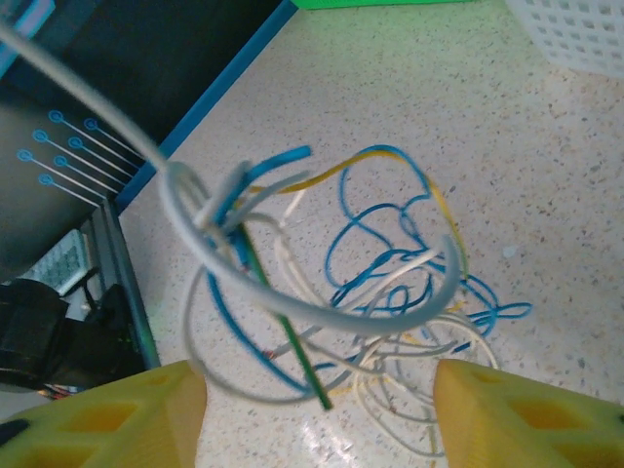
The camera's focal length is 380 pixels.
Centering the tool tip on the white basket at (577,33) calls for a sideways translation of 15.0 centimetres right.
Looking through the camera, the white basket at (577,33) is about 21.8 centimetres away.
